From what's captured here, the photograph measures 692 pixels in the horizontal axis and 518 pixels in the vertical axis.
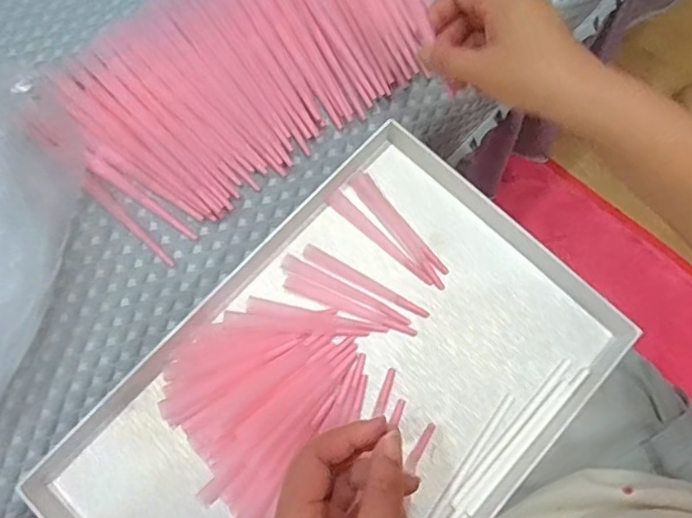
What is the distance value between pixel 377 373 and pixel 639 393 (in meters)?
0.211

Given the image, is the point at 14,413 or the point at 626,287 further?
the point at 626,287

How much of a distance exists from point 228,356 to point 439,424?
6.49 inches

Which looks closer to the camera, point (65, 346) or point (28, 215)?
point (28, 215)

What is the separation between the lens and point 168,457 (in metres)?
0.396

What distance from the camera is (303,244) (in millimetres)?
428

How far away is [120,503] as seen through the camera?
0.388m

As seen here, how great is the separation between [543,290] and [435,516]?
18.9 cm

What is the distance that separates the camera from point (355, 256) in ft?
1.404

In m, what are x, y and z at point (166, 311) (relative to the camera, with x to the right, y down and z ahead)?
(-0.148, 0.043, 0.444)

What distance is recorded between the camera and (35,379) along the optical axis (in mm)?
426

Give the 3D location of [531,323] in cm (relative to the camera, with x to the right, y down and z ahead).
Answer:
(14.5, 5.0, 41.7)

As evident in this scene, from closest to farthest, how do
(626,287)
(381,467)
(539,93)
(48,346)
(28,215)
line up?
(381,467)
(539,93)
(28,215)
(48,346)
(626,287)

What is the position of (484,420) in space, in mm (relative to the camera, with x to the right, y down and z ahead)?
(104, 121, 401)

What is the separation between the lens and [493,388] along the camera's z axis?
40.7 centimetres

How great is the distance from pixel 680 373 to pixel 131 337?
2.878 ft

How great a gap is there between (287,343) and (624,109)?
0.899 ft

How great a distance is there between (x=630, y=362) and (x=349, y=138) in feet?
0.989

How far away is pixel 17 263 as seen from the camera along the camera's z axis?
0.398 metres

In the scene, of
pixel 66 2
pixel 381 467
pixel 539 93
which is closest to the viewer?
pixel 381 467

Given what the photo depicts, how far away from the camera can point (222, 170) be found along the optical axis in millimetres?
460

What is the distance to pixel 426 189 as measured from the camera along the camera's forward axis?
0.444 metres

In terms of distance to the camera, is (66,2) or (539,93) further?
(66,2)
